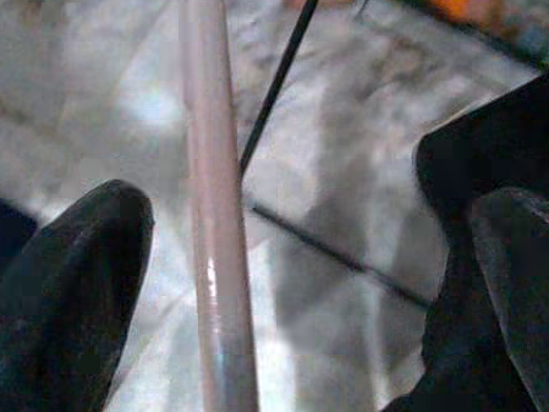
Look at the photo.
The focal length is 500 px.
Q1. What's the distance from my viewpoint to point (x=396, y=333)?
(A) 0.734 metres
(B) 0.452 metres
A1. A

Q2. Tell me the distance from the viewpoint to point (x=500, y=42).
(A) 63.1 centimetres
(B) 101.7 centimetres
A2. B

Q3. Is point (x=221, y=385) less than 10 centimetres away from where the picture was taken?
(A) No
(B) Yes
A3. B

